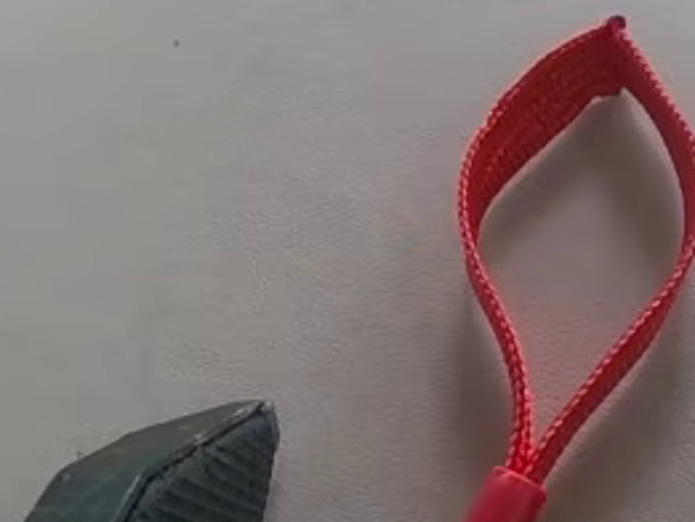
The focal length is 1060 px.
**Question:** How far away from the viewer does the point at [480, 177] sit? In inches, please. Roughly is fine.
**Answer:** 4

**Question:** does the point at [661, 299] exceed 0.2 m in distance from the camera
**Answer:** No.

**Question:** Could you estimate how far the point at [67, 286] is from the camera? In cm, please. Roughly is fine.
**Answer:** 13

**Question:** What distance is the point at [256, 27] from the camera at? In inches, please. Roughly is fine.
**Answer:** 6

